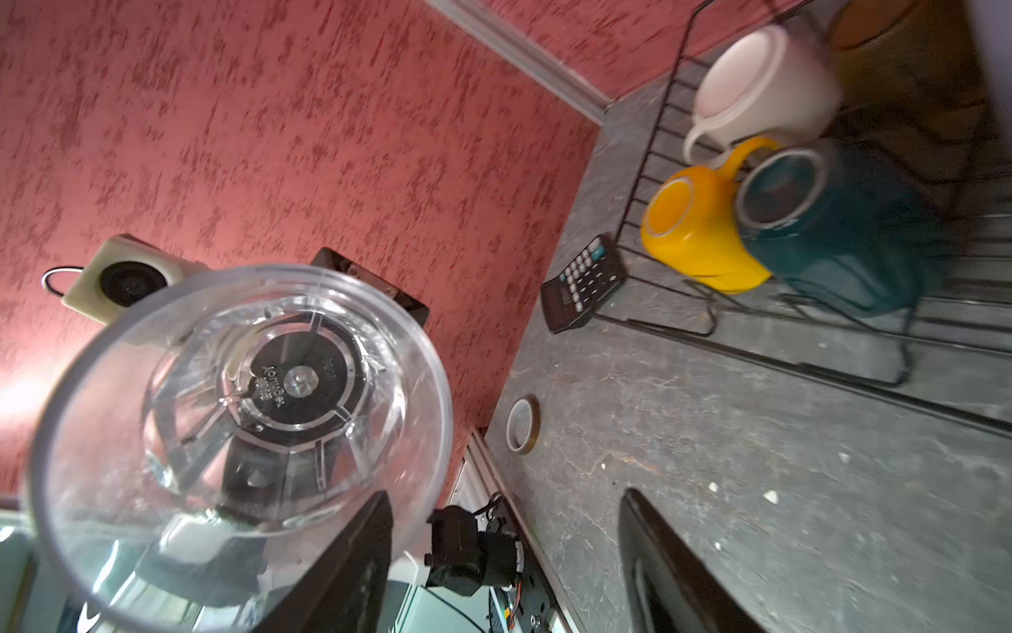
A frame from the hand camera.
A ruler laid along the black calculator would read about 15.4 cm.
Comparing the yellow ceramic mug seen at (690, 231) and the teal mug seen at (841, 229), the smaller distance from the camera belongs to the teal mug.
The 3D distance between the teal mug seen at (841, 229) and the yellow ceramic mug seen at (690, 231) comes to 9.9 cm.
